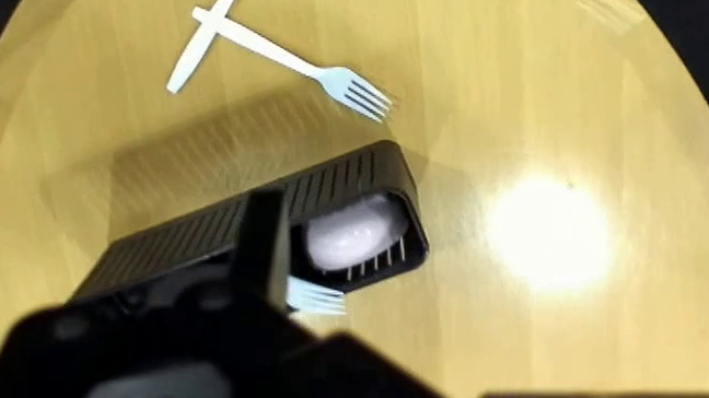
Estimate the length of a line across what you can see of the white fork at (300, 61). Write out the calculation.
True size: about 15.5 cm
Opposite edges: (211, 13), (388, 109)
Size in pixels = sqrt((388 - 211)^2 + (109 - 13)^2) = 201 px
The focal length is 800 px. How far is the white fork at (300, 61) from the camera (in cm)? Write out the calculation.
Depth = focal length * true size / size in pixels = 800 * 15.5 / 201 = 61.7 cm
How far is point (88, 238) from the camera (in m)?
0.670
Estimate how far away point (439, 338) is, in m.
0.706
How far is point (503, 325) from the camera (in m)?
0.702
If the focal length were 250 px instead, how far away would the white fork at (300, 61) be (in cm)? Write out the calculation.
Depth = focal length * true size / size in pixels = 250 * 15.5 / 201 = 19.3 cm
